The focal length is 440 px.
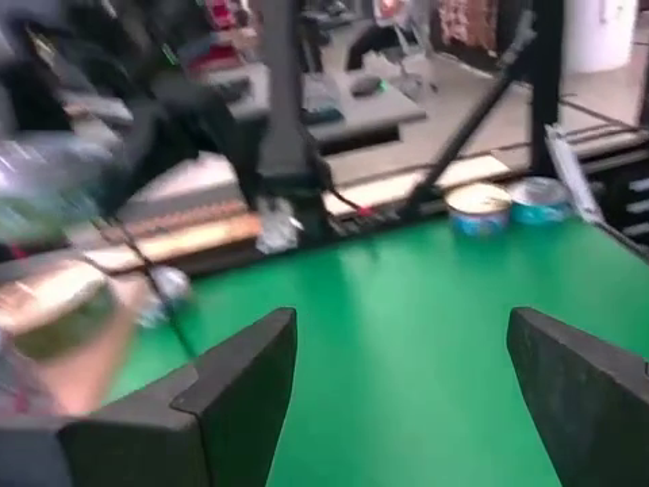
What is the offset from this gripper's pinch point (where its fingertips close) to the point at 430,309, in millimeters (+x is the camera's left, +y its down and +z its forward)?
(-100, 54, 377)

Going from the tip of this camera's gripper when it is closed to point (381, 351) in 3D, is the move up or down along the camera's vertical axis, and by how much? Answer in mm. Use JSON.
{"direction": "down", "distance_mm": 91}

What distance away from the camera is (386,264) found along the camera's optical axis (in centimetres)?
57.6

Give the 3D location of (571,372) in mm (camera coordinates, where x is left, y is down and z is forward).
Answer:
(-45, 23, 75)

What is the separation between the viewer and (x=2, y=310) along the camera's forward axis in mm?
316

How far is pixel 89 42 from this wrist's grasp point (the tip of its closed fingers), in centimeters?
28.5

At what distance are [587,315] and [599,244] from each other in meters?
0.137

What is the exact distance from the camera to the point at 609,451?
0.065 metres

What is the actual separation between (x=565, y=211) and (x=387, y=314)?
29.7 centimetres

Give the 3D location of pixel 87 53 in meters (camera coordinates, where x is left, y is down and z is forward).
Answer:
(0.152, -0.122, 0.295)

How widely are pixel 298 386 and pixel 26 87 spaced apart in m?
0.327

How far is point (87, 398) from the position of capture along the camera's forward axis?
27.6 cm

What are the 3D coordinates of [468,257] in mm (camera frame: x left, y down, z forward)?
(-185, 18, 548)

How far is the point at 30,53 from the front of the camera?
306 millimetres

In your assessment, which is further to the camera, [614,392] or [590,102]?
[590,102]

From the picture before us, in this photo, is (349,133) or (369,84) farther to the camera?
(369,84)

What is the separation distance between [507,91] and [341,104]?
1.820ft

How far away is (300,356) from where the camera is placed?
0.469 metres

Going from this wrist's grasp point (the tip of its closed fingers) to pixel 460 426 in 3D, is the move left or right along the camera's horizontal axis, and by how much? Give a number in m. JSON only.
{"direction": "right", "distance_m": 0.093}

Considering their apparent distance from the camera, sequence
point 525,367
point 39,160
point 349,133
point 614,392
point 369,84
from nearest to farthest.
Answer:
point 614,392, point 525,367, point 39,160, point 349,133, point 369,84

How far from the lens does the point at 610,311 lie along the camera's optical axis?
420mm

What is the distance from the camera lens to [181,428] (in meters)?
0.055

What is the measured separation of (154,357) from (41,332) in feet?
0.736

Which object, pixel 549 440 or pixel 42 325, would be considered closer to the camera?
pixel 549 440

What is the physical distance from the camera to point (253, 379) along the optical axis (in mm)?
77

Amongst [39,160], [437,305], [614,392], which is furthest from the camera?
[437,305]

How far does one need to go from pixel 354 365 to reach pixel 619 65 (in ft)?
15.267
